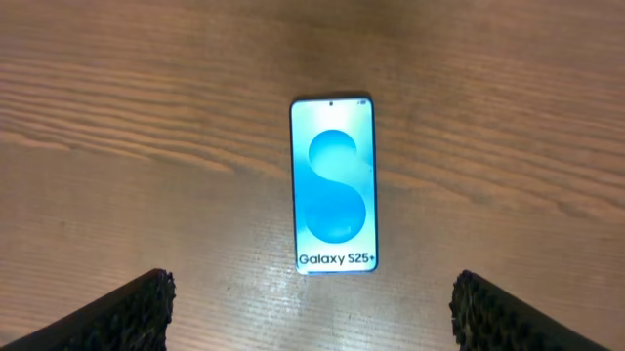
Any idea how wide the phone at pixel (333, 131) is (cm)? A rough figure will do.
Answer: 7 centimeters
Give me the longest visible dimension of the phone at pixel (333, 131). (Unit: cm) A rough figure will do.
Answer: 16 centimeters
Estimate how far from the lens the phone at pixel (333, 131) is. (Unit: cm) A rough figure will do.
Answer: 28 centimeters
